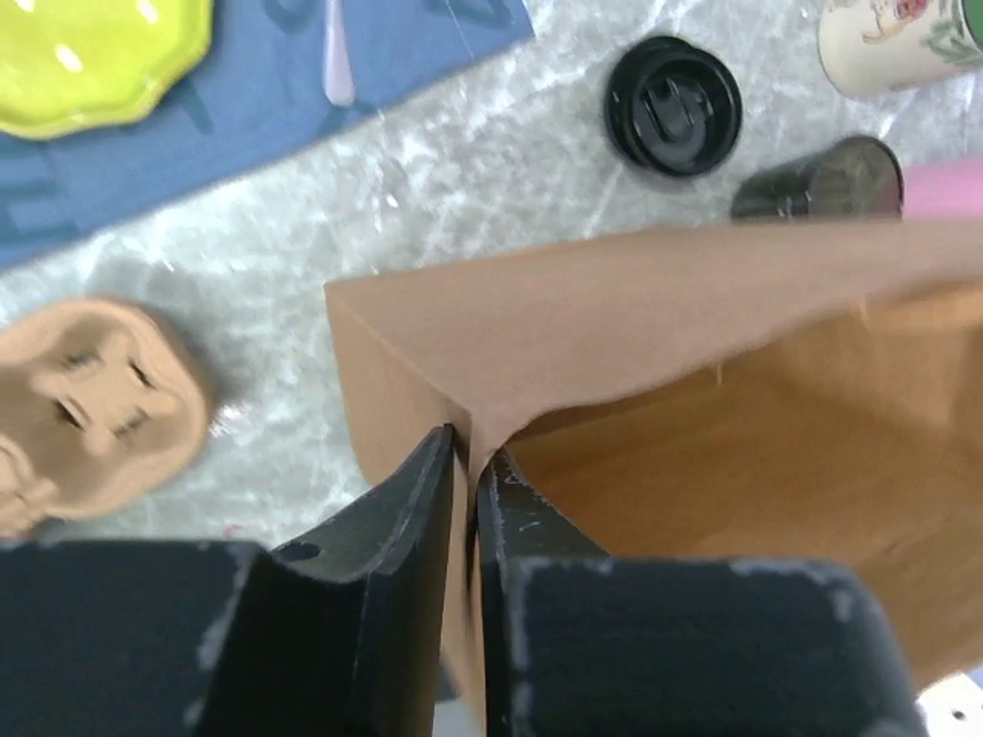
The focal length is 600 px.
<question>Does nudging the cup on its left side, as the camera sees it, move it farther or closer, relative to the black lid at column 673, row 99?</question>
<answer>Farther.</answer>
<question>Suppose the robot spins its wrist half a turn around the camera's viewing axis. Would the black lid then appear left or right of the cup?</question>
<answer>Right.</answer>
